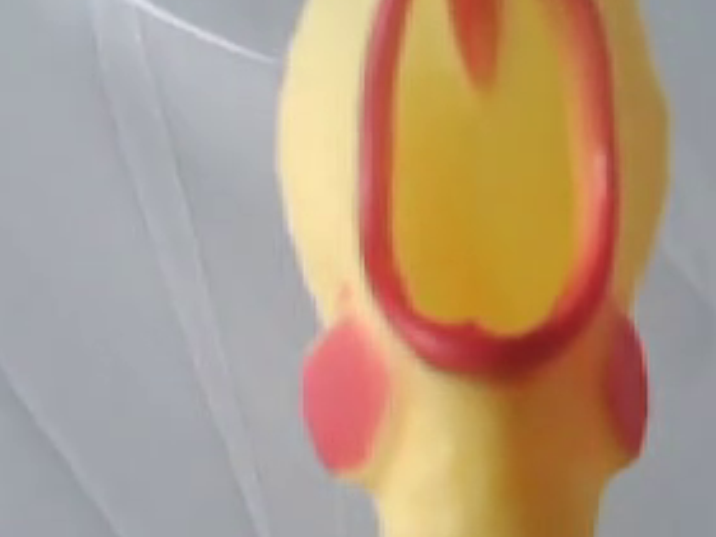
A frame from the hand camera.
Determine whether the spot at pixel (x=709, y=288) is located at a distance greater than 39 inches from the camera. no
Determine whether the spot at pixel (x=398, y=304) is located at a distance greater than 9 inches from the camera. no
Determine whether the spot at pixel (x=625, y=383) is located at a distance greater than 9.5 inches from the camera. no
Determine whether the spot at pixel (x=521, y=426) is located at a distance greater than 8.8 inches from the camera. no
Determine whether the spot at pixel (x=656, y=3) is located at a distance greater than 10 inches from the camera. yes
Determine whether the spot at pixel (x=133, y=199) is located at a distance greater than 40 inches from the camera. no
How far away does the spot at pixel (x=174, y=421) sit from the point where this was shot? approx. 21.5 inches
Report the point-to-point distance between the spot at pixel (x=709, y=288) and the spot at pixel (x=625, y=383). approx. 20.1 inches
